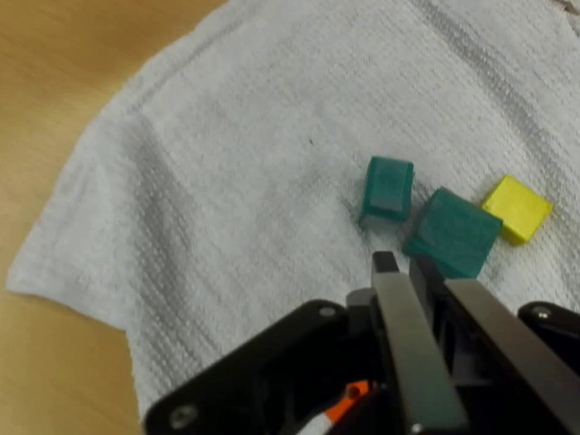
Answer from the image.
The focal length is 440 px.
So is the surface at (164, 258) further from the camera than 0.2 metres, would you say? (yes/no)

Yes

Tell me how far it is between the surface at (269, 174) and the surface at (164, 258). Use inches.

Approximately 3.1 inches

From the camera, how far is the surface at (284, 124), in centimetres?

Approximately 28.2 centimetres

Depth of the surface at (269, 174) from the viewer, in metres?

Approximately 0.273 metres

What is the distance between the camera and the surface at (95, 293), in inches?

Approximately 10.4 inches

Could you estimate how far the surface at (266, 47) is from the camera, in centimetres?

Approximately 29.7 centimetres

